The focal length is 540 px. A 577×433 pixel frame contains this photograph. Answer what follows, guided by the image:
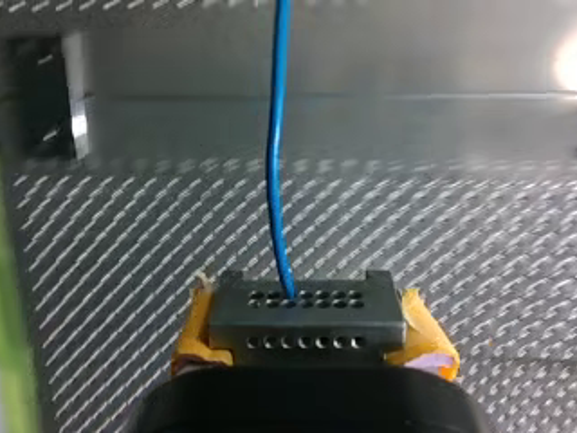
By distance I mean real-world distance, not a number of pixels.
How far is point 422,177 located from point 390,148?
36 millimetres

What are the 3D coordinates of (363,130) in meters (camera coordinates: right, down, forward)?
(0.060, -0.069, 0.439)

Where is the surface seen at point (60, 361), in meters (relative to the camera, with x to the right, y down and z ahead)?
(-0.228, 0.145, 0.544)

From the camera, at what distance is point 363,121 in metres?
0.437

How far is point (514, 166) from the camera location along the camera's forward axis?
0.433 metres

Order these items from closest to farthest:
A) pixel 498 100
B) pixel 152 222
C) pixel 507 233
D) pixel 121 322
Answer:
pixel 498 100, pixel 507 233, pixel 152 222, pixel 121 322

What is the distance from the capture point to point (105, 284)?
51.2cm

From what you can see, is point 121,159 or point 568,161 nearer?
point 568,161

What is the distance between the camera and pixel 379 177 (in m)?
0.449

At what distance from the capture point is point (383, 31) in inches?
16.35

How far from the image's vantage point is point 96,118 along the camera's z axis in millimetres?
465

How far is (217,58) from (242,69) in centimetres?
2.2

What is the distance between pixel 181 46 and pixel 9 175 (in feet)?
0.649

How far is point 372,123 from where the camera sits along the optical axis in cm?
43.7

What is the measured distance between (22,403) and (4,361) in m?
0.050

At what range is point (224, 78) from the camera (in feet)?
1.448

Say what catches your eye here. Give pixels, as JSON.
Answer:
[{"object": "cable", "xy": [274, 136]}]

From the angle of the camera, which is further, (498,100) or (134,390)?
(134,390)
